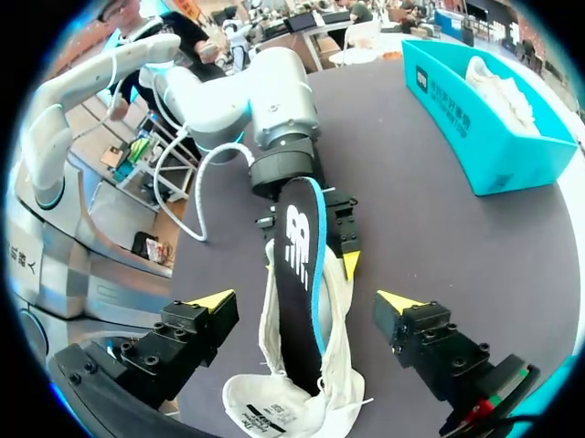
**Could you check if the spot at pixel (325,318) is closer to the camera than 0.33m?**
yes

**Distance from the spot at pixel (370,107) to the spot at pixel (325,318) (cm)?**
Best guess: 43.0cm.

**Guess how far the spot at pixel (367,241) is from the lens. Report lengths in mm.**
260mm from the camera.

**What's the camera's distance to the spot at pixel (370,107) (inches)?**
Approximately 14.4in.

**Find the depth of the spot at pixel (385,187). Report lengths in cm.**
The spot at pixel (385,187) sits about 28.1cm away.

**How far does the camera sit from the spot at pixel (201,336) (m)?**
Estimated at 0.064m.

